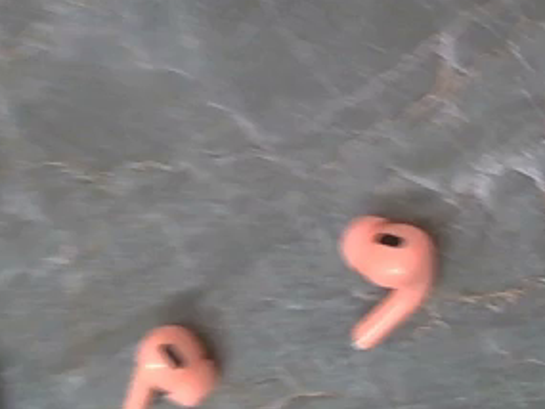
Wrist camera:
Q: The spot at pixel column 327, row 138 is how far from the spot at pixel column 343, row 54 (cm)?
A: 2.0 cm
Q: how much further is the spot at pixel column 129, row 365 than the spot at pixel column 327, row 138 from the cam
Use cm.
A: 3.6 cm
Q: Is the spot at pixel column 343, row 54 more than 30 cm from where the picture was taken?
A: no
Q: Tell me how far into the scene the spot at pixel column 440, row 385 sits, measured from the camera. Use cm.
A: 17.2 cm
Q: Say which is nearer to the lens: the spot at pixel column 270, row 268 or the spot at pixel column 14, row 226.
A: the spot at pixel column 270, row 268
